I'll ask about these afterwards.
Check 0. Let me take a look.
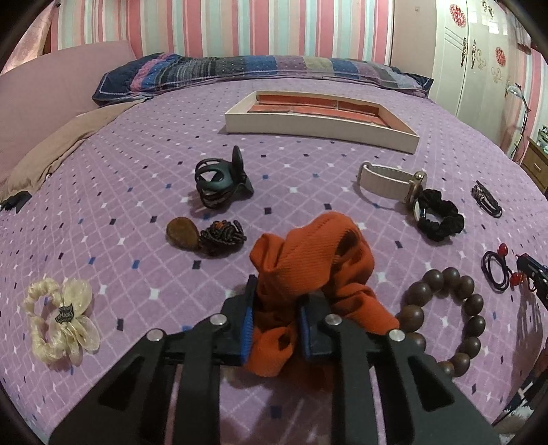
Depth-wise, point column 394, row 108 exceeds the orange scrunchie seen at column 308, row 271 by forty-eight centimetres.
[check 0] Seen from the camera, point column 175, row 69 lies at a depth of eighty-six centimetres.
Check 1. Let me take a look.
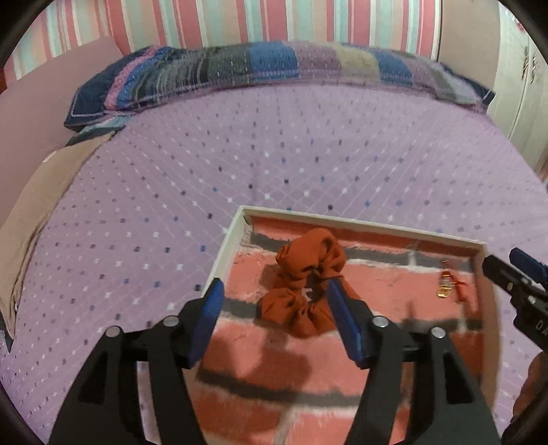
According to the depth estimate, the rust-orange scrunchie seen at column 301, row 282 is seventeen centimetres from the camera.
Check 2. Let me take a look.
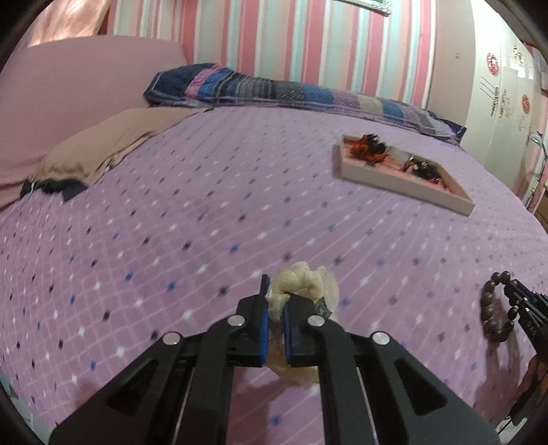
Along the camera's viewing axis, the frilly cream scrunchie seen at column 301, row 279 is eleven centimetres out.
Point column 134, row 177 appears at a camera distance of thirty-three centimetres.
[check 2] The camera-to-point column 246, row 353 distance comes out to six centimetres.
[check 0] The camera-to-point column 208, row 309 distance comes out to twelve centimetres.
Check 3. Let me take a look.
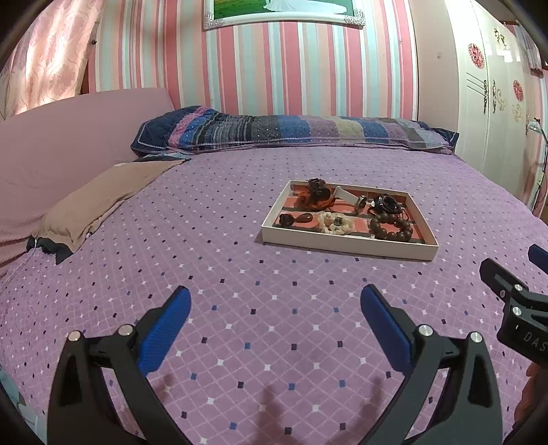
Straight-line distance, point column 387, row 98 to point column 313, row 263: one hundred eighty-six centimetres.
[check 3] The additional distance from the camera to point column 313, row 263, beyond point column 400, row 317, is twenty-six centimetres.
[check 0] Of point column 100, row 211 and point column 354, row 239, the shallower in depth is point column 354, row 239.
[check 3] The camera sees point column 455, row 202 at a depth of fifty centimetres.
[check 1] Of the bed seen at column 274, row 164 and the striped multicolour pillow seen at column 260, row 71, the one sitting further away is the striped multicolour pillow.
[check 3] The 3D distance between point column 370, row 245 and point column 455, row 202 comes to forty-seven centimetres.
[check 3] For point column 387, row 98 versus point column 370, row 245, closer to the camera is point column 370, row 245.
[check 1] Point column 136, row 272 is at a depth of twenty-three centimetres.
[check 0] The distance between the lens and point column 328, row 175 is twenty-two centimetres.
